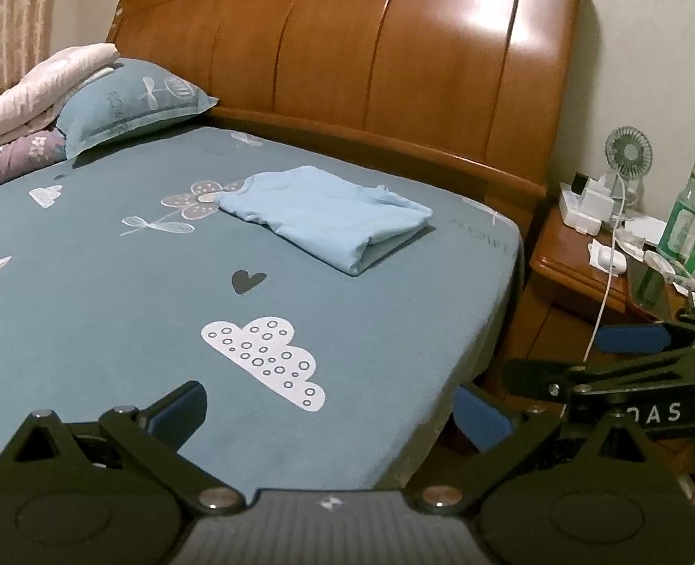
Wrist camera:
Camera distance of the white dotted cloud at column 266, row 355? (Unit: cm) 31.3
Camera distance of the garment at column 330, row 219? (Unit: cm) 47.5
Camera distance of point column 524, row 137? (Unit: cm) 57.5
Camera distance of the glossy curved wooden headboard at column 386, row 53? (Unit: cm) 64.7
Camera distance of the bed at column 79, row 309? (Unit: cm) 32.2
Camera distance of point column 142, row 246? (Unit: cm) 43.9
